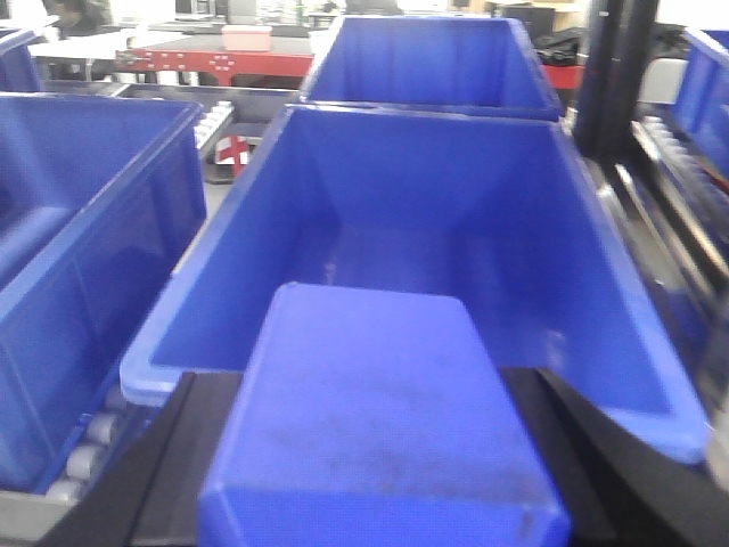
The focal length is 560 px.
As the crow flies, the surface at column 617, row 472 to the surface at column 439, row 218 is 72.1 centimetres.
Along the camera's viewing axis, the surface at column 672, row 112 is 116.7 centimetres out.
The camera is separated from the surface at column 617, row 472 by 7.5 centimetres.
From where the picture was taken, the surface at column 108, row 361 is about 57.3 centimetres away.
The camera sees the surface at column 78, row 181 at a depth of 80.7 centimetres.
